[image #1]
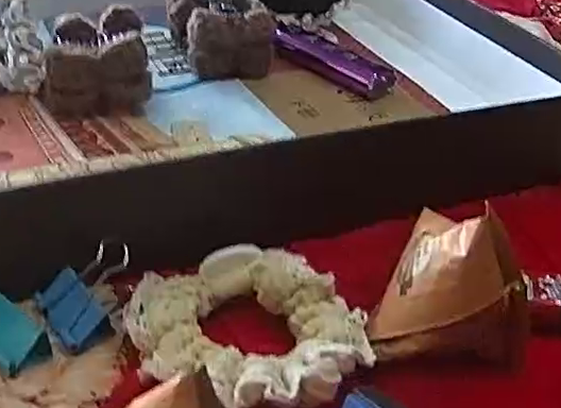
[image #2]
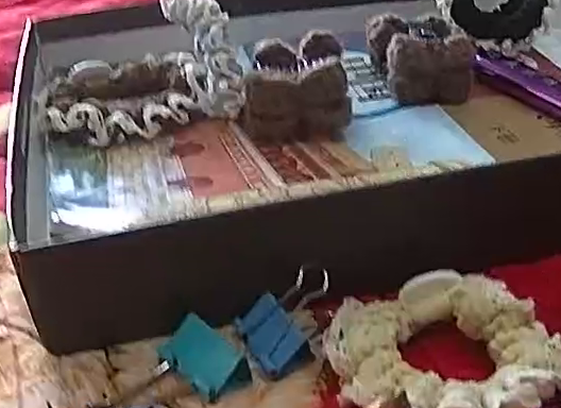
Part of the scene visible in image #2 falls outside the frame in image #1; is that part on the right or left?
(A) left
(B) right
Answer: (A) left
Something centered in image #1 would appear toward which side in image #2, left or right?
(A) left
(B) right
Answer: (B) right
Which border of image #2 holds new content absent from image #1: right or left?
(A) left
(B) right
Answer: (A) left
